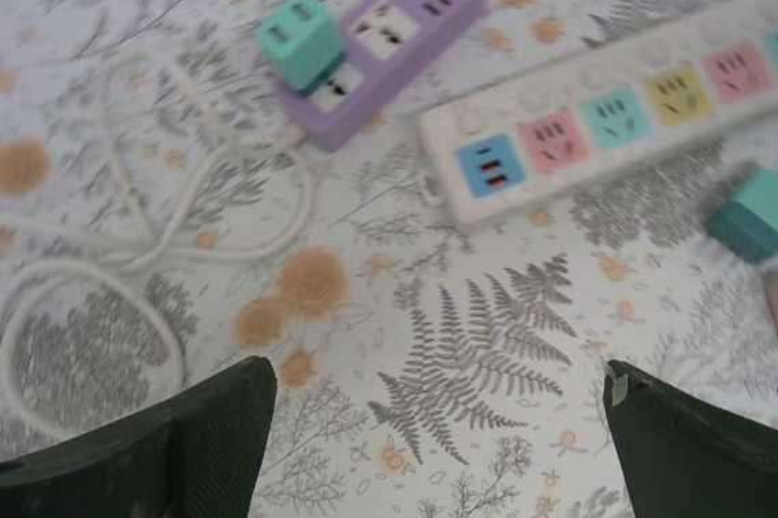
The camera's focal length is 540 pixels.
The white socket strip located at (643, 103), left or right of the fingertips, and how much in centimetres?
12.7 to the right
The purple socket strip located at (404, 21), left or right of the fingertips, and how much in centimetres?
2.3 to the left
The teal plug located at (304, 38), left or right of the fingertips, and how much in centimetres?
7.4 to the left
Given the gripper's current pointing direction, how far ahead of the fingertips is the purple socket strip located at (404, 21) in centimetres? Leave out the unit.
27.8
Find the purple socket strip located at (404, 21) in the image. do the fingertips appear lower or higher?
lower
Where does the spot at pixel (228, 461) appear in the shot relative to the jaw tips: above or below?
below
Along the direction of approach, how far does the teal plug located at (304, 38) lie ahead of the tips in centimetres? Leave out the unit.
21.6
